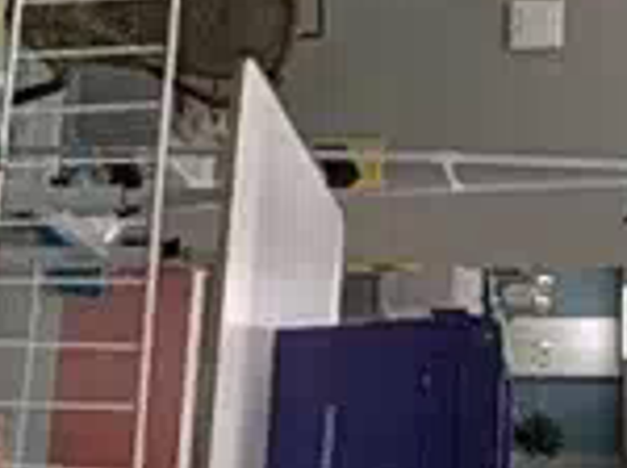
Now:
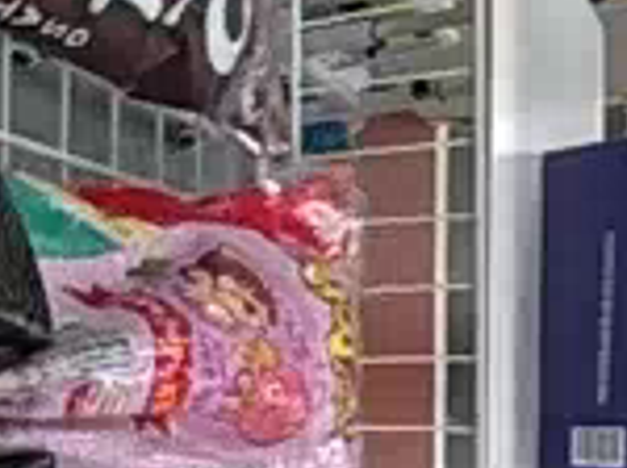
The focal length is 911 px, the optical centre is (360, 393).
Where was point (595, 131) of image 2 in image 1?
[330, 310]
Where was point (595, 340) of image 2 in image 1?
out of view
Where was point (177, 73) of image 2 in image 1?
out of view
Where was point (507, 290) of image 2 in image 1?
[231, 460]
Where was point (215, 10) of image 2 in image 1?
out of view
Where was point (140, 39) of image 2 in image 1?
out of view
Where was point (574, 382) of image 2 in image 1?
out of view
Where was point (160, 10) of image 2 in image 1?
out of view
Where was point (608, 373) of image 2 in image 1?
out of view
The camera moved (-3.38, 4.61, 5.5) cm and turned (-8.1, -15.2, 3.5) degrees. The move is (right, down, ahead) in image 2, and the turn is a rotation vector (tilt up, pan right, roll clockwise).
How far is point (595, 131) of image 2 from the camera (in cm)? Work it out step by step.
In image 1: (330, 310)
Lens distortion: small
Without the rotation = (330, 310) rotated by (8.1, 15.2, -3.5) degrees = (569, 167)
Shift in y = 167 - 131 = 36 px
Pixels from centre = 167 - 393 = -226 px
Depth = (focal length · move down - pixels from centre · move ahead) / shift = (911 · 4.61 - (-226) · 5.5) / 36 = (4199.71 - (-1243)) / 36 = 5442.71 / 36 = 151.2 cm
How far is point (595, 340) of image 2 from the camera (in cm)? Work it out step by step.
In image 1: out of view, so can't triangulate
Depth by eye ≈ 117.1 cm
